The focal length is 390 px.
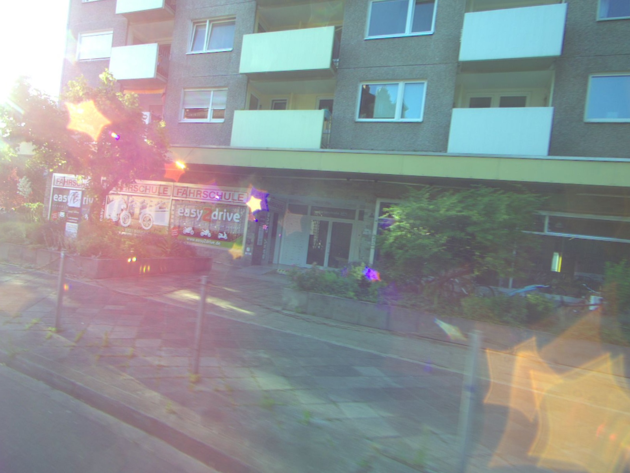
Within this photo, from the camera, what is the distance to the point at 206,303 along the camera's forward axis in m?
7.25

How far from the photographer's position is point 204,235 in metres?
15.3

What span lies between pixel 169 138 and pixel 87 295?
8138 millimetres

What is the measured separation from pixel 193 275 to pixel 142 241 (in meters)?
1.74

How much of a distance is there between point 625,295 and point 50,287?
971 centimetres

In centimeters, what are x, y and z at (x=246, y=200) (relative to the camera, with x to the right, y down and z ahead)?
(-265, -135, 1484)

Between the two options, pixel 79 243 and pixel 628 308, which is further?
pixel 79 243

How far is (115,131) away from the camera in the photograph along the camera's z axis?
410 inches

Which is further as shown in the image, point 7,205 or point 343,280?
point 7,205

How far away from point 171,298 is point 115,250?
2.77 m

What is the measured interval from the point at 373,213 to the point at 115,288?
27.2 ft

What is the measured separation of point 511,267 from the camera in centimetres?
643

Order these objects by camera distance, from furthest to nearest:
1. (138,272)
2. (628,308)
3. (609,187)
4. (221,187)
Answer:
(221,187), (609,187), (138,272), (628,308)

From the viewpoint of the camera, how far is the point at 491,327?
6.28 metres

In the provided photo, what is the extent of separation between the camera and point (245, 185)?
14.8m

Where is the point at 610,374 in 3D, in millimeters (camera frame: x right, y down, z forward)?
(4190, 1896, 5713)

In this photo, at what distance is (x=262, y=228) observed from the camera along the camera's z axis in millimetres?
14975

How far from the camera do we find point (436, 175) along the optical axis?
11.2 metres

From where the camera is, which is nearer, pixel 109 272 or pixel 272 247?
pixel 109 272

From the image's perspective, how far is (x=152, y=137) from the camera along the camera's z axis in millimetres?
10970

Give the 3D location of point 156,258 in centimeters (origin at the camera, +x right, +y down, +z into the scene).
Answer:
(-433, 57, 1038)

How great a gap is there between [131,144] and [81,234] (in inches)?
116

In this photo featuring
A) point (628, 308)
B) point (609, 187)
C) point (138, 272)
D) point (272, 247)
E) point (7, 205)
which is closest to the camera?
point (628, 308)
